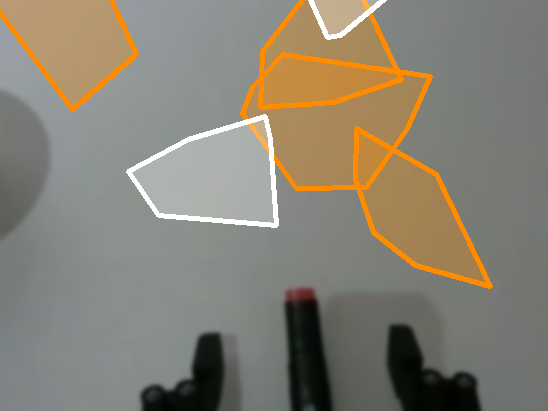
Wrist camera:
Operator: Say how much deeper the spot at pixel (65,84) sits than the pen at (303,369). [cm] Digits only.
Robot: 6.3
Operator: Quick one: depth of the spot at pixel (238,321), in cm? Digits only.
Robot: 22.9
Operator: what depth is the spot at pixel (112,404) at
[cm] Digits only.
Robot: 22.2
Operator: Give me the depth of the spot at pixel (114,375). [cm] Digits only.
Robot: 22.5
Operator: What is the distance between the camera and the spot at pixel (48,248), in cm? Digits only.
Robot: 23.5
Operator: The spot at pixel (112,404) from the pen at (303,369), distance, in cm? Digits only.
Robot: 9.4
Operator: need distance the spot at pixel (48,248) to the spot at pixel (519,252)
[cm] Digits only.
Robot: 24.0
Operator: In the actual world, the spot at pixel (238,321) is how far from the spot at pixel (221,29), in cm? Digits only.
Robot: 16.3
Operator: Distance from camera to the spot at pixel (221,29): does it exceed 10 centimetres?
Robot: Yes
